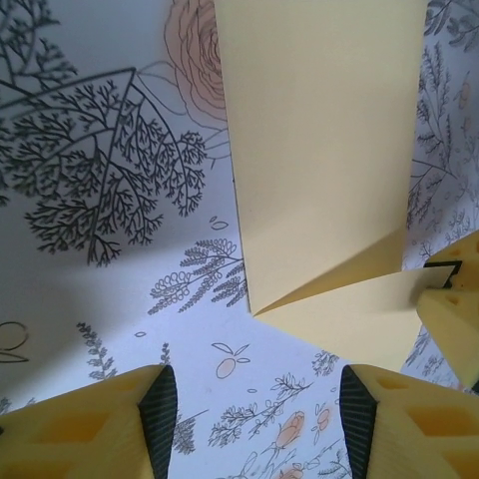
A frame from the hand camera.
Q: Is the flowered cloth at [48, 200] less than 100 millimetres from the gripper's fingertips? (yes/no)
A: Yes
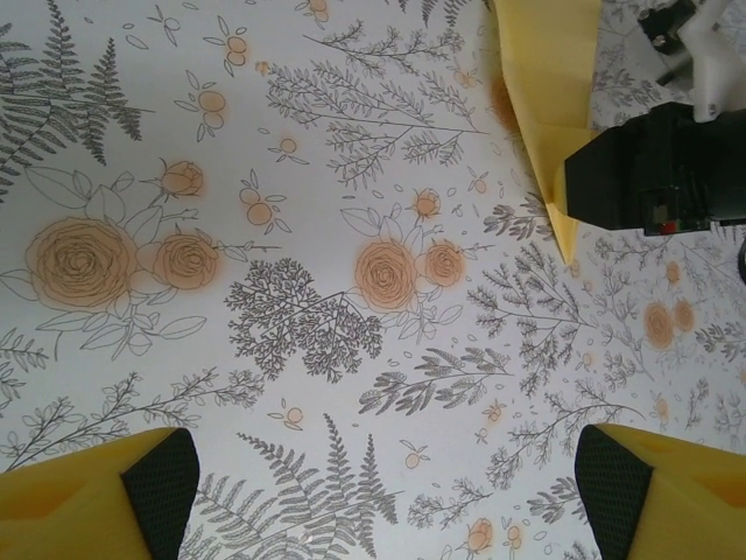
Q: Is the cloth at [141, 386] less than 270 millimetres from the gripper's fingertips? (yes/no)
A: Yes
